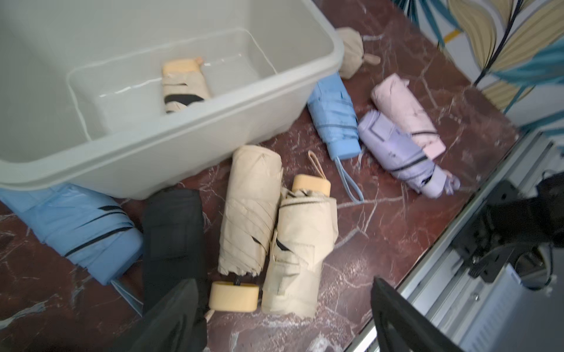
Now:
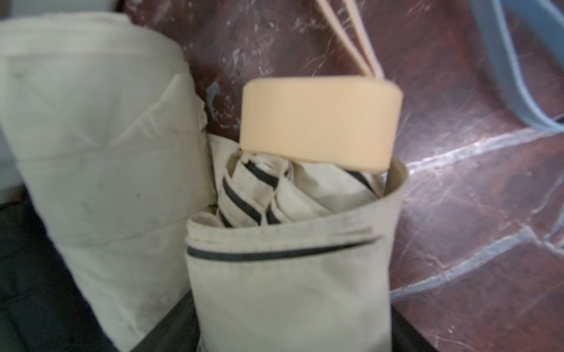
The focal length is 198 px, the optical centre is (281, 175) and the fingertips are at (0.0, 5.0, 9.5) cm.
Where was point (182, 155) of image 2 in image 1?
[279, 187]
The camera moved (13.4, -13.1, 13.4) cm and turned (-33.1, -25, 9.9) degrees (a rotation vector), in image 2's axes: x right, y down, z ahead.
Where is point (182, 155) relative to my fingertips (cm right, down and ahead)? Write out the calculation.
Match in image 1: (279, 187)
Lens distortion: small
Corrected for the turn = (279, 187) rotated by (33.1, 25, -9.9) degrees = (371, 46)
Disparity in x = 371 - 182 = 189 px
Pixels from centre = 371 - 281 = 90 px
Depth = (focal length * move right - pixels from centre * move ahead) / disparity = (198 * 13.4 - 90 * 13.4) / 189 = (2653.2 - 1206) / 189 = 1447.2 / 189 = 7.7 cm
Right of the camera = (x - centre x) * depth / focal length = (182 - 281) * 7.7 / 198 = -3.9 cm
Down from the camera = (y - centre y) * depth / focal length = (155 - 175) * 7.7 / 198 = -0.8 cm
Offset = (right, down, depth) - fingertips = (-3.9, -0.8, 7.7) - (0.0, 5.0, 9.5) = (-3.9, -5.8, -1.8) cm
Would the fingertips close on that exact spot? no
